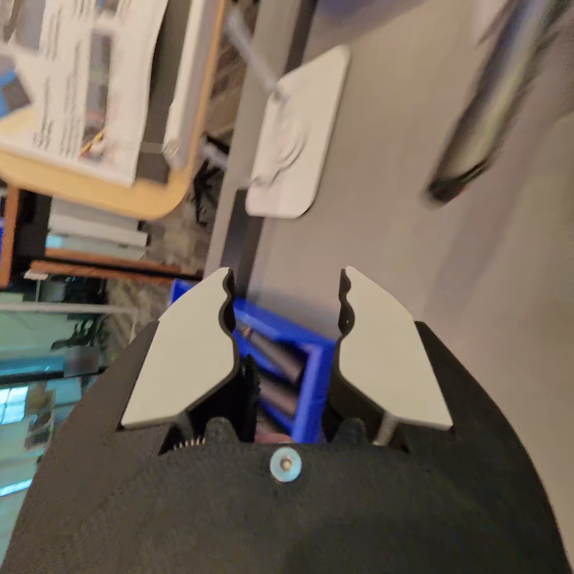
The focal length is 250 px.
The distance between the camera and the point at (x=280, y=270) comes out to 390 mm.
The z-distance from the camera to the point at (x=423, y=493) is 45 mm.
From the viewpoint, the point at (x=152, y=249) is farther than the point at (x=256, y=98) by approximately 3009 mm.
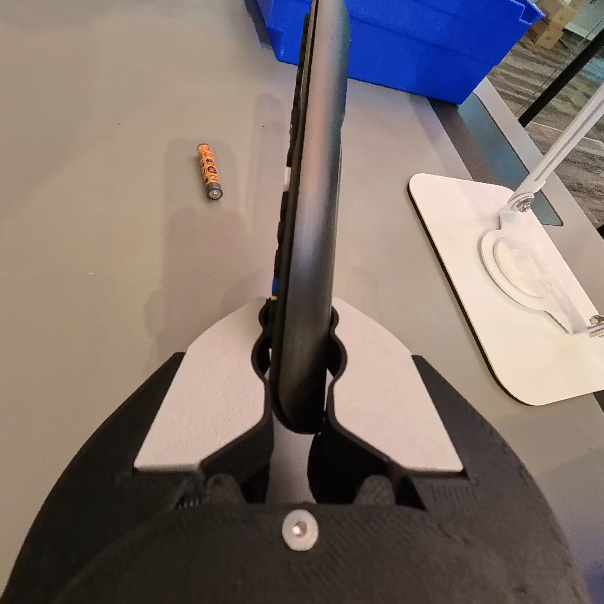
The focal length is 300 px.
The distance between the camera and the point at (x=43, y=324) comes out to 140 mm.
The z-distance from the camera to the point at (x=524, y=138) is 453 mm.
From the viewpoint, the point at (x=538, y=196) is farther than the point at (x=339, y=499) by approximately 238 mm.
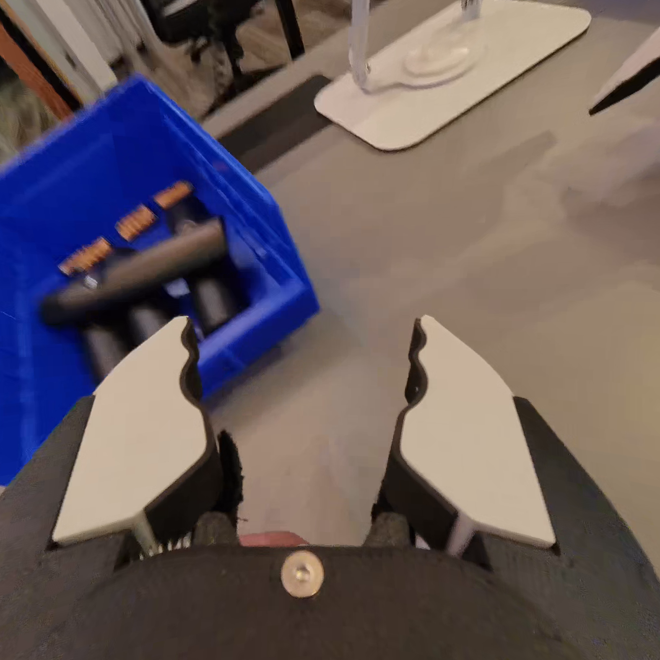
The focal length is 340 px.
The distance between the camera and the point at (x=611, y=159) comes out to 256 mm.
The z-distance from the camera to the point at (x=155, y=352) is 97 mm.
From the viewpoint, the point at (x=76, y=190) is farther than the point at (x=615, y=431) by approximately 159 mm.
